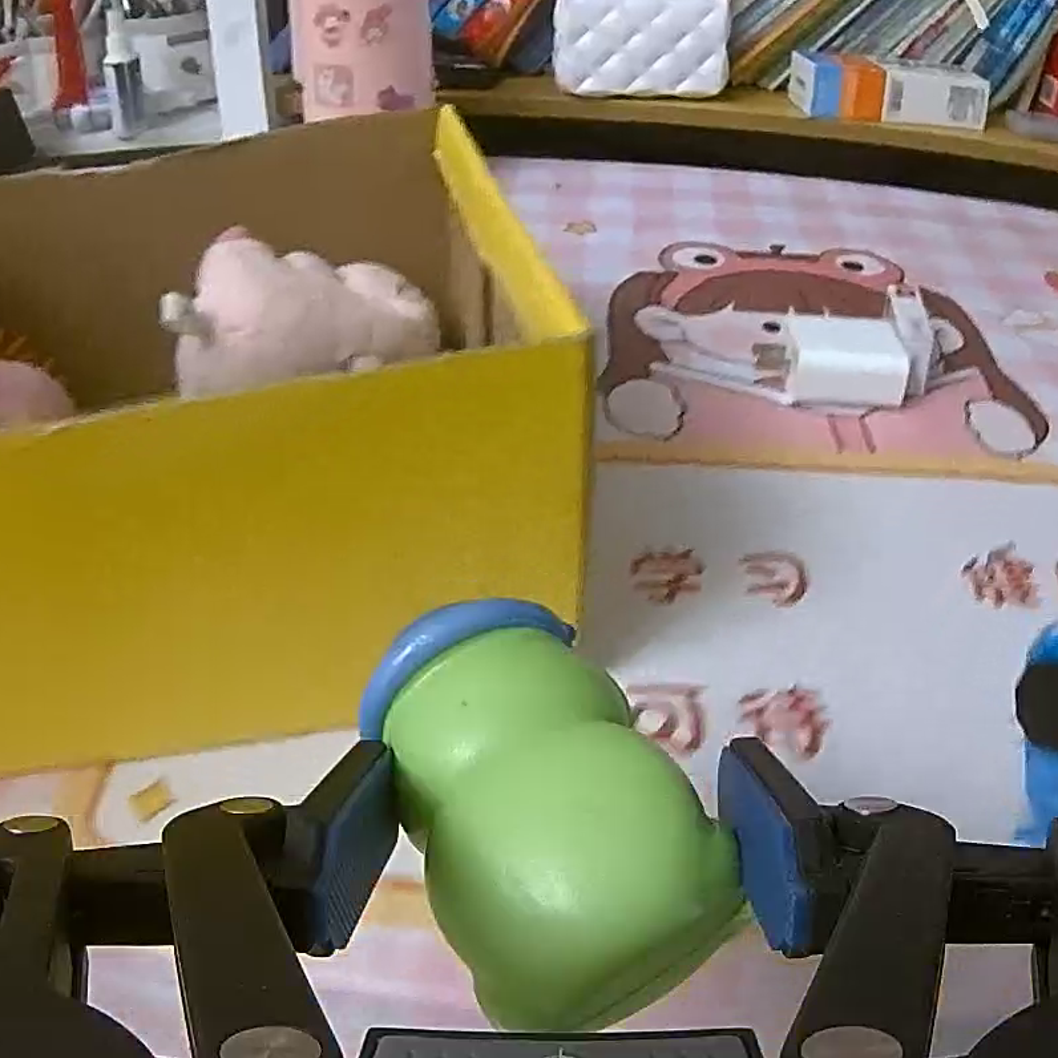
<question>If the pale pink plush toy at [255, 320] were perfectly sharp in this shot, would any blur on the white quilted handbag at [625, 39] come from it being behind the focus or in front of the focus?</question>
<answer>Behind the focus.</answer>
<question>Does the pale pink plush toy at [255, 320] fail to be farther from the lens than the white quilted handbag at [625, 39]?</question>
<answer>Yes.</answer>
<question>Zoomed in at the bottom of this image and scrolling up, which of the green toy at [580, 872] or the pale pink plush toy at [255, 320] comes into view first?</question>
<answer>The green toy.</answer>
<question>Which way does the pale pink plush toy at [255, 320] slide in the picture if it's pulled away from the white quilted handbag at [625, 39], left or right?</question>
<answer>Left.</answer>
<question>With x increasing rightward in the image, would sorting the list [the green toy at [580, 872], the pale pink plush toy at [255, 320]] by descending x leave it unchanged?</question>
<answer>Yes.</answer>
